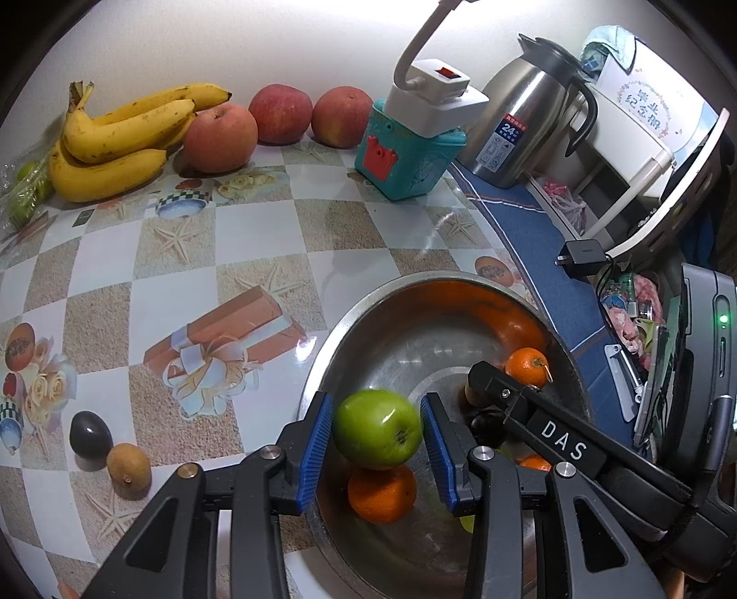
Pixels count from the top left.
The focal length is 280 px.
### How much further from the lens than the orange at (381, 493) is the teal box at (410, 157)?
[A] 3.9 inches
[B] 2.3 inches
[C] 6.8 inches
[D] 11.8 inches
A

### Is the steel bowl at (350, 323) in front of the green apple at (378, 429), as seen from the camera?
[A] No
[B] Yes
A

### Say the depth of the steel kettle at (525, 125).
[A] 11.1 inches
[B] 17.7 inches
A

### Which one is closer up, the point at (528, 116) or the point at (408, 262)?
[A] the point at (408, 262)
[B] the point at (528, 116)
A

